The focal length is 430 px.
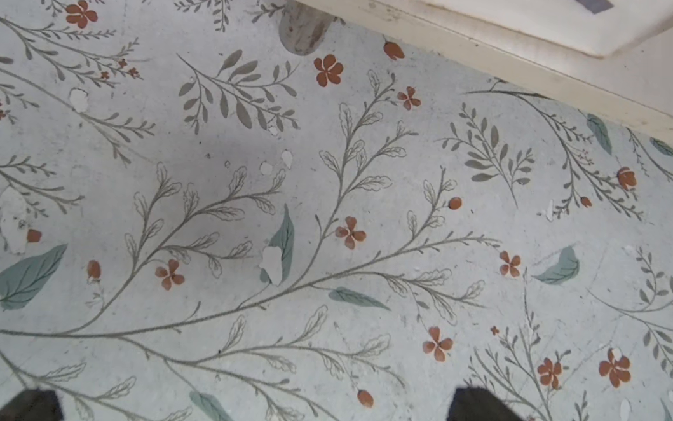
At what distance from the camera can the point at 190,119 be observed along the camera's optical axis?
0.631ft

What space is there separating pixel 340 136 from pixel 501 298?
0.349 ft

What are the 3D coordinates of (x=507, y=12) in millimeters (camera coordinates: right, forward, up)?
(59, 158, 66)

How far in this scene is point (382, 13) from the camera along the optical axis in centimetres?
16.2

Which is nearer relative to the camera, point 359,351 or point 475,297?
point 359,351

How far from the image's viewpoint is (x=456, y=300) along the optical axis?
0.219 m

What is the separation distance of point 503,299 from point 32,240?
217 millimetres

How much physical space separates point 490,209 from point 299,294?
106 millimetres

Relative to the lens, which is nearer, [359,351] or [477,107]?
[359,351]

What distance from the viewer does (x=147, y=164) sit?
0.603 feet

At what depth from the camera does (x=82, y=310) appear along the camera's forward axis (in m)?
0.169

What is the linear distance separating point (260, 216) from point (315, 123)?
0.052m

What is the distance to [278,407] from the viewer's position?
18.8 centimetres

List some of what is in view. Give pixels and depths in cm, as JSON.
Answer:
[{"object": "bench", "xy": [473, 34], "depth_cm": 16.6}]

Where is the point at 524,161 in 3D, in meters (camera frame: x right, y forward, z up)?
(0.096, 0.242, 0.025)

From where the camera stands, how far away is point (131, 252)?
177mm

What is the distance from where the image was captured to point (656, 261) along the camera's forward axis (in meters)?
0.254
